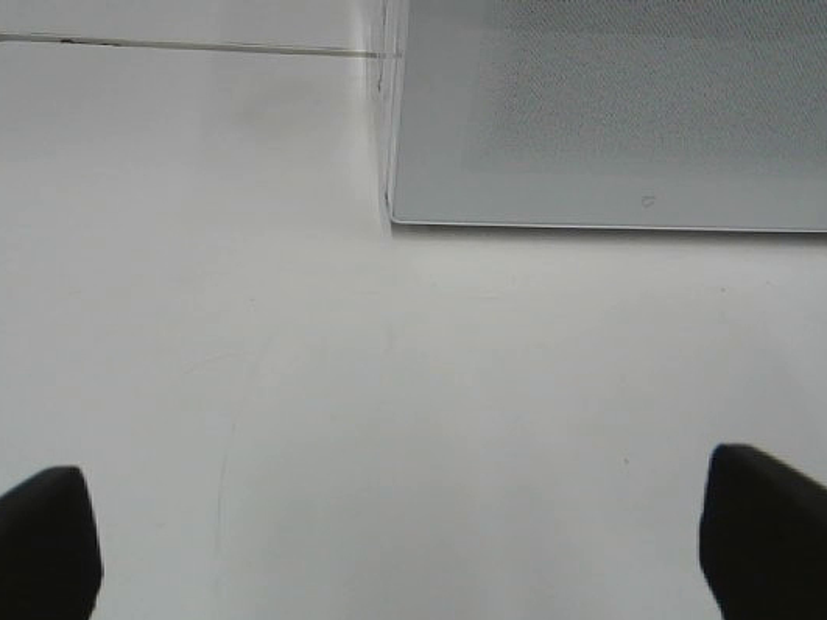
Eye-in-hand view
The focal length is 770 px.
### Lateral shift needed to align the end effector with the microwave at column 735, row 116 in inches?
right by 8.3

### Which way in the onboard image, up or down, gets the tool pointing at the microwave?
up

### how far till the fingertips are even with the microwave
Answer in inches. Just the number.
15.3

